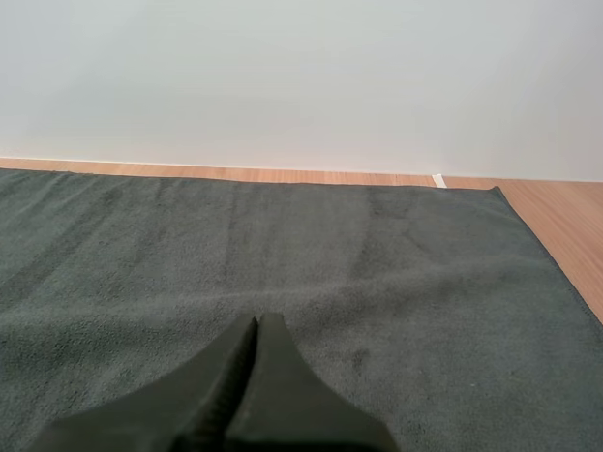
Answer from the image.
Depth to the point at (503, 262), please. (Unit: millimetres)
342 millimetres
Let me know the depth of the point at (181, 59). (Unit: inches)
16.2 inches
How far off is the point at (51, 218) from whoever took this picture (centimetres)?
37.9 centimetres
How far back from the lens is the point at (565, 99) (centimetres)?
41.6 centimetres
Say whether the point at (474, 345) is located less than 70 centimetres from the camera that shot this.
Yes
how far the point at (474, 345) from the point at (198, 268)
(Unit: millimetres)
227 millimetres
